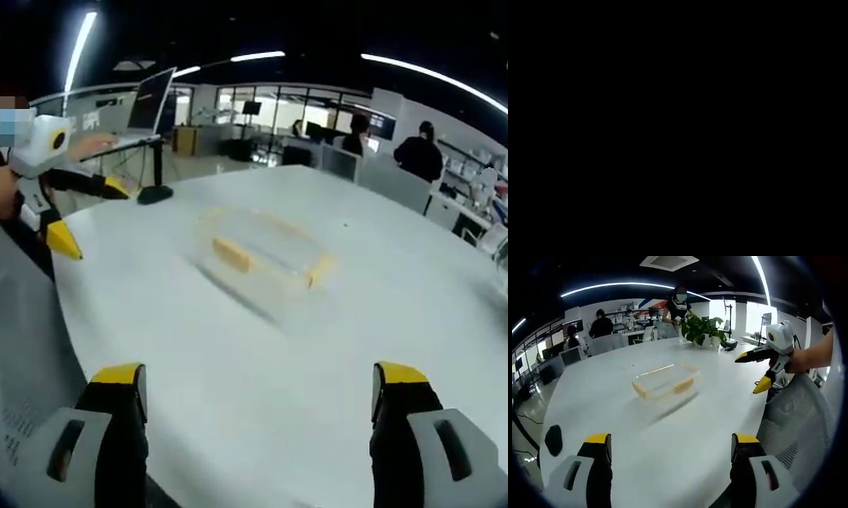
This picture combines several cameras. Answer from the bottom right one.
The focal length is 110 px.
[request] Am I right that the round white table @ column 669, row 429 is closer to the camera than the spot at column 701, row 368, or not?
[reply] yes
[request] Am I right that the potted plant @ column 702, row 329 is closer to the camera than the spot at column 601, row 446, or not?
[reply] no
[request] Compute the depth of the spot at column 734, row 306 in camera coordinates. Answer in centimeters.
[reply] 403.7
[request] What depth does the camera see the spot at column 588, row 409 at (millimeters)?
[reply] 261
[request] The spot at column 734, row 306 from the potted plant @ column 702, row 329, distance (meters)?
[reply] 5.499
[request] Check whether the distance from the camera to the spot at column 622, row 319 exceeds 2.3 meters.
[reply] yes
